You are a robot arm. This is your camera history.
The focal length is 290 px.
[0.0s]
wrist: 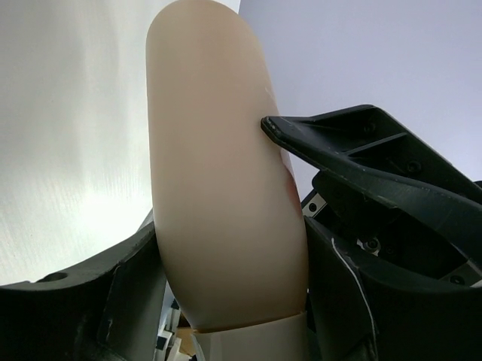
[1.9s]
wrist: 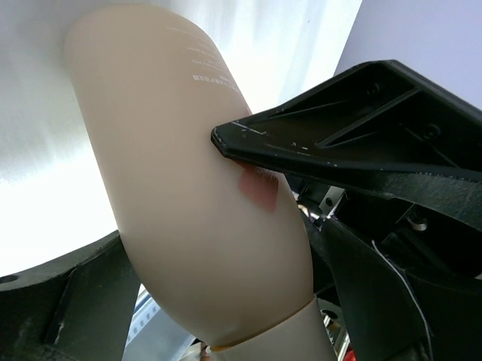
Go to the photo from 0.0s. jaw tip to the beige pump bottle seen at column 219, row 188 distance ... 2 in
